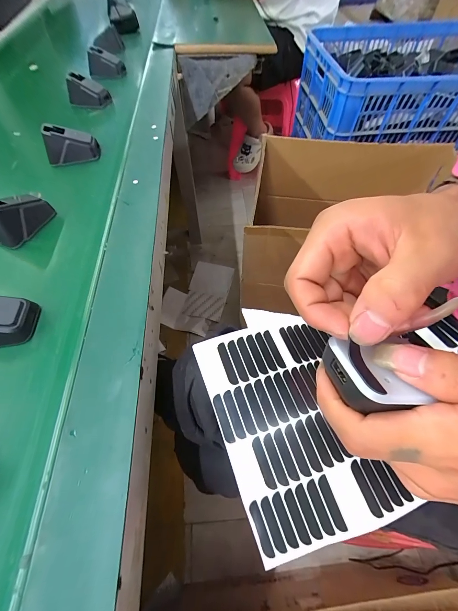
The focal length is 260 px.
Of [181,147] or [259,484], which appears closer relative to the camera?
[259,484]

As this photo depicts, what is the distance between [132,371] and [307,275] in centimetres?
15.8

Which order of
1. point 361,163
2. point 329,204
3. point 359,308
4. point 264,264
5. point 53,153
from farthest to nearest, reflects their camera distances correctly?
1. point 329,204
2. point 361,163
3. point 264,264
4. point 53,153
5. point 359,308

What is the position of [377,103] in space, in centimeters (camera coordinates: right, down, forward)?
(35.0, -47.6, 62.3)

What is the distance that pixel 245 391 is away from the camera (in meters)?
0.218

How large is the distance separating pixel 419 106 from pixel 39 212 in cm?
83.9

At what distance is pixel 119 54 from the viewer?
67.8 centimetres

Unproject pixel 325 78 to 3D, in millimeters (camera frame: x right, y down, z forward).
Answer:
(247, -578, 675)

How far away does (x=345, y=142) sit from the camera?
682 mm

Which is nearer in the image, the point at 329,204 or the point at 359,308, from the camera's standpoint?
the point at 359,308

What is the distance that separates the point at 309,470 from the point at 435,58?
1092mm

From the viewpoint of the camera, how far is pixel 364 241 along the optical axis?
0.457ft

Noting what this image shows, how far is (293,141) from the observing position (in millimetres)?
691

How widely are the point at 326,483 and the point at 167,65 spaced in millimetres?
805

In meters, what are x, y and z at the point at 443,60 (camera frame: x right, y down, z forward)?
(0.595, -0.681, 0.736)

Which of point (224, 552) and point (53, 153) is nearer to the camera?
point (53, 153)

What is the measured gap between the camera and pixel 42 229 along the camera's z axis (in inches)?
12.42

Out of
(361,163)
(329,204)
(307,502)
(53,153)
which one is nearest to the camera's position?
(307,502)

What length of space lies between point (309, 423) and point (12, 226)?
0.359 meters

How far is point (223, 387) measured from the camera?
219 millimetres

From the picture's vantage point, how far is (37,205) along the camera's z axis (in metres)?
0.307

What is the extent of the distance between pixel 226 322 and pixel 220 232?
0.524m

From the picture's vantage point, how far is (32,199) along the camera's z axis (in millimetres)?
306
